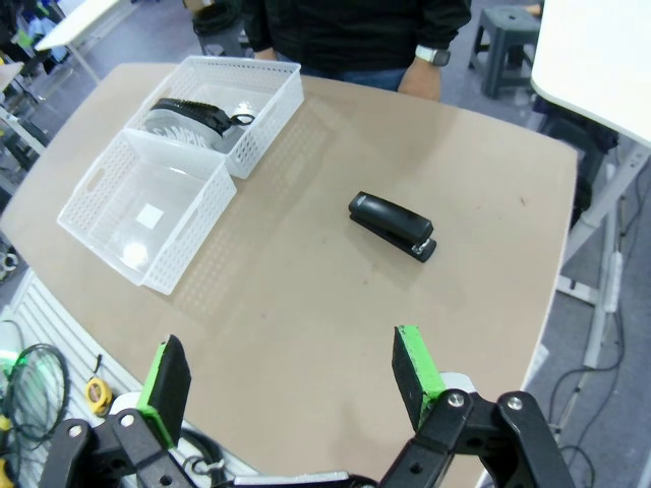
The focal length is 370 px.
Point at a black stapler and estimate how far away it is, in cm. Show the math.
Location: (397, 224)
Edge pixels: (355, 198), (434, 246)
Span in pixels = √((434 − 355)² + (246 − 198)²) = 92 px
Real span ≈ 11.5 cm
Depth = focal length × real span ÷ span in pixels = 370 × 11.5 ÷ 92 = 46.2 cm
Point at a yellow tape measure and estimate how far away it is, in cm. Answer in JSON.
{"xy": [98, 391], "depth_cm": 57.7}
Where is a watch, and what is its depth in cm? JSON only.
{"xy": [437, 56], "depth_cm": 57.8}
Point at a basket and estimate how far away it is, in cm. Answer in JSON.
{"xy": [150, 198], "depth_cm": 59.2}
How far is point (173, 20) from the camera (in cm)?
281.8
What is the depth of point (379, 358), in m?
0.412
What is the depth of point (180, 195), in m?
0.578
